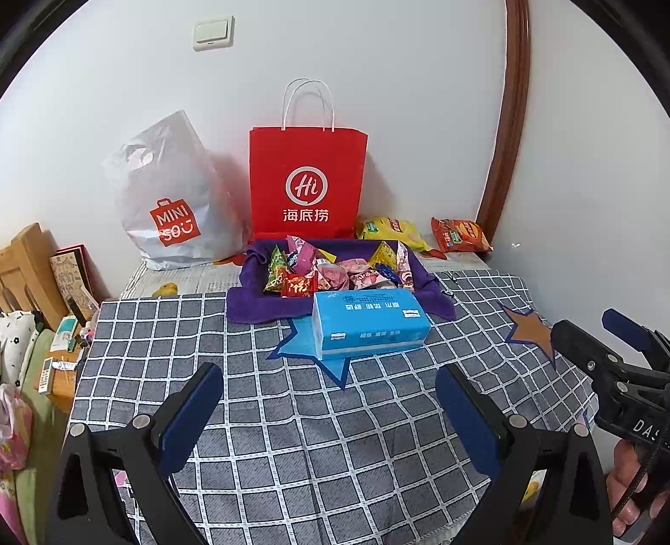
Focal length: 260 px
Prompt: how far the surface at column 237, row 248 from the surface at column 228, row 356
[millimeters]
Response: 285

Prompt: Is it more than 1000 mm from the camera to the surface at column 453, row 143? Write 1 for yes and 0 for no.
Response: 0

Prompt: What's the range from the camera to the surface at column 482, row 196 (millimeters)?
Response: 733

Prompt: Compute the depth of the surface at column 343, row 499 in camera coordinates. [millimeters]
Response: 190

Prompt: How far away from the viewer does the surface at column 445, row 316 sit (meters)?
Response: 0.442

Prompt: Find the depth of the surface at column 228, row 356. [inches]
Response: 13.1

